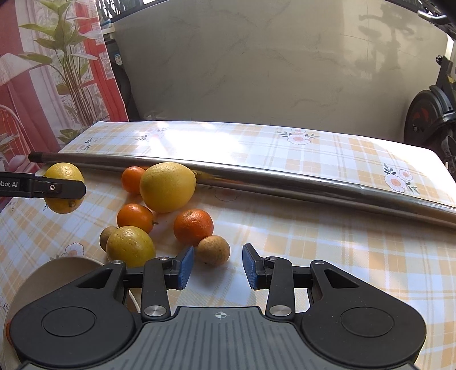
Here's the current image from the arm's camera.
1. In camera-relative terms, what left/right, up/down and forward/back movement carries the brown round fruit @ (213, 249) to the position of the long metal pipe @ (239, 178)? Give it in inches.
1.1 in right, 2.6 in up and 2.4 in forward
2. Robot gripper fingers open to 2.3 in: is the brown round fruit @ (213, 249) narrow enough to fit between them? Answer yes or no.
Yes
